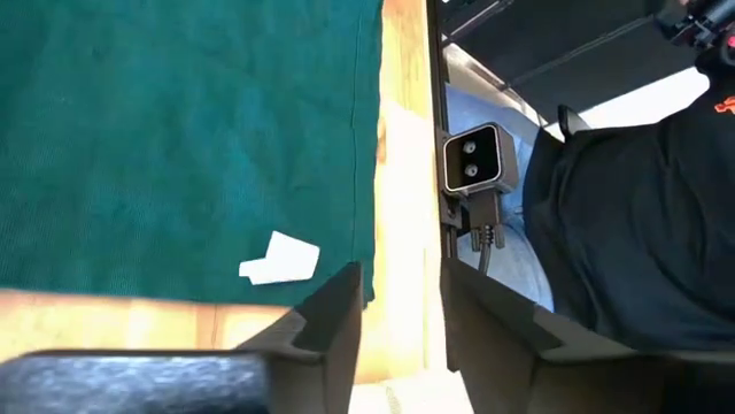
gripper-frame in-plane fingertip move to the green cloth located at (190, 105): left by 0.095 m; up by 0.043 m
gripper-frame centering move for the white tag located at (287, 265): left by 0.052 m; down by 0.034 m
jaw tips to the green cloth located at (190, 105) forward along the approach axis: 0.082 m
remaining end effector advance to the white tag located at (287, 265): 0.071 m
